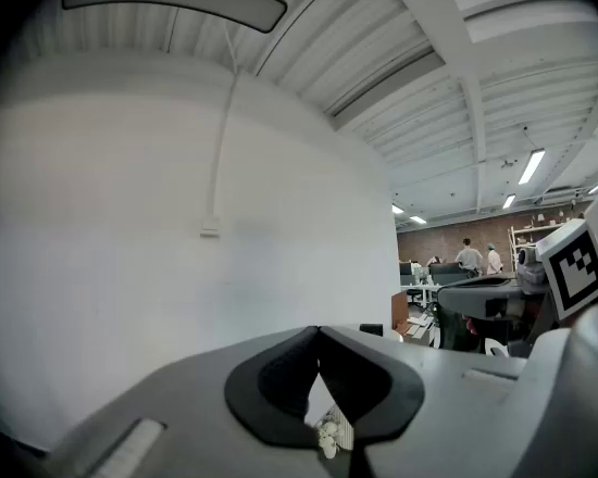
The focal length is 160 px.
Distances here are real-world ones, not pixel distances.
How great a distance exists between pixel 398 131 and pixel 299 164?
1.40 m

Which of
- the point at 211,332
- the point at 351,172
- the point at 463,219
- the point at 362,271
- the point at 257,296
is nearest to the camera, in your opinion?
the point at 211,332

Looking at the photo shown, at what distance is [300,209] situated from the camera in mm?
997

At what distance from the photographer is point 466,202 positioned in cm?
313.2

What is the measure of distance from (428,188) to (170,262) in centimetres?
396.9

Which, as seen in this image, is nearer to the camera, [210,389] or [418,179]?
[210,389]

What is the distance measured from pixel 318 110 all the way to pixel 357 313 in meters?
1.78

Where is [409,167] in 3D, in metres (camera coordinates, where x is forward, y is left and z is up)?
(2.155, -1.701, 1.159)

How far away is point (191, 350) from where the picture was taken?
551 millimetres

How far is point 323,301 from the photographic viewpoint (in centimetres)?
98.0

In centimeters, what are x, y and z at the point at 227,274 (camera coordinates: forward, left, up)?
(70.8, 32.3, -15.6)

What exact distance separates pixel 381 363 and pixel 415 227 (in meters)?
6.25

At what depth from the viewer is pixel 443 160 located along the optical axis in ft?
5.92

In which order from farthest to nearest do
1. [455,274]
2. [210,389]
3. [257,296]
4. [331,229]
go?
[455,274]
[331,229]
[257,296]
[210,389]

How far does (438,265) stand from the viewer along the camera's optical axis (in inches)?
101.73

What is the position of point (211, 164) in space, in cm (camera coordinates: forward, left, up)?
(73.8, 43.2, 36.7)

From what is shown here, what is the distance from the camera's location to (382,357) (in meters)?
0.06

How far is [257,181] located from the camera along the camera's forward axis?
865 millimetres

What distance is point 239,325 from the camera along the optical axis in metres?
0.69

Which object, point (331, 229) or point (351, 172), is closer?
point (331, 229)

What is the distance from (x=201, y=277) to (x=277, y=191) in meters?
0.59

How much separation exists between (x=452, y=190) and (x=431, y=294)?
2.37 meters

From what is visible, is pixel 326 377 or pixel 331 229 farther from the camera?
pixel 331 229
